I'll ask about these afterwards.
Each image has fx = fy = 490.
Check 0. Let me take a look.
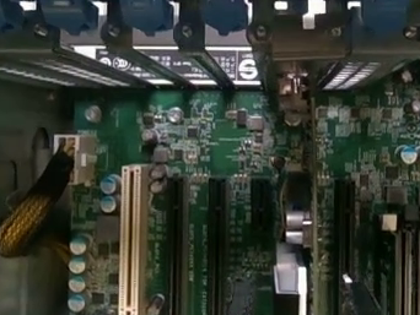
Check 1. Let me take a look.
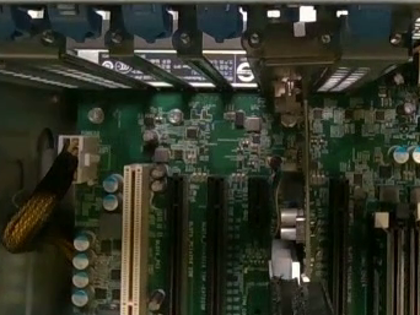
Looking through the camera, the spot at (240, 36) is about 136 mm away.
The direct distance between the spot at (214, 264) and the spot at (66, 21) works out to 155 mm.
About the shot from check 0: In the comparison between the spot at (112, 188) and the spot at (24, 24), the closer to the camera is the spot at (24, 24).
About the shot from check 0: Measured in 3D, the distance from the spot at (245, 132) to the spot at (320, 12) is 118 mm.
